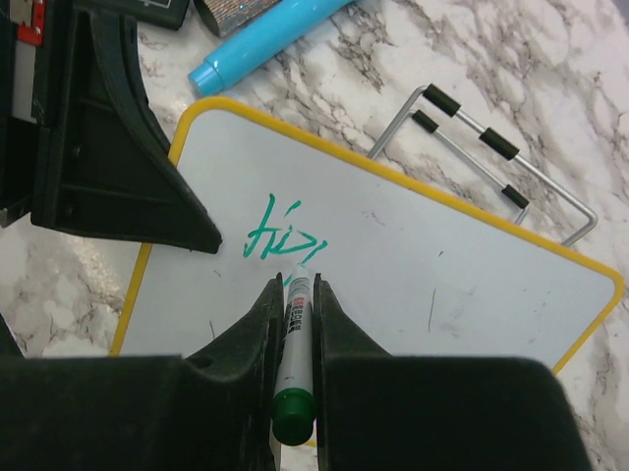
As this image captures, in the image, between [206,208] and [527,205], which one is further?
[527,205]

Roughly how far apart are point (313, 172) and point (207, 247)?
70 mm

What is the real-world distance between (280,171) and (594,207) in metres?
0.365

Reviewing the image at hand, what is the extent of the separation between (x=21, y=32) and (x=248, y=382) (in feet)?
0.518

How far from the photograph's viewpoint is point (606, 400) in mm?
361

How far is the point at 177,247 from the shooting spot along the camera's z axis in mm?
215

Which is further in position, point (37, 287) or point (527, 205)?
point (527, 205)

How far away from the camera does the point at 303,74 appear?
0.370 metres

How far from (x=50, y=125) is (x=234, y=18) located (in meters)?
0.239

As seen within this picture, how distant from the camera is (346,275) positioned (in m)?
0.229

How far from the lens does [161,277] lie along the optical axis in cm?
22.1

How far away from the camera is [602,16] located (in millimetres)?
447

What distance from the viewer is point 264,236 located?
216mm

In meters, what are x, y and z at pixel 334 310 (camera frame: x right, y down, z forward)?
(0.005, 0.022, 0.115)

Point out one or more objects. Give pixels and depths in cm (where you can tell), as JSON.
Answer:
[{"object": "whiteboard", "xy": [462, 275], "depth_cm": 23.5}, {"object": "blue pen", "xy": [265, 44], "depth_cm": 34.3}, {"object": "green marker", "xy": [292, 363], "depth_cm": 9.7}, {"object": "wire stand", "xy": [511, 157]}]

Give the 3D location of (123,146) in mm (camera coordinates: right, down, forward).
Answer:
(-91, -43, 179)

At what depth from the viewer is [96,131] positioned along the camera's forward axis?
17.4cm
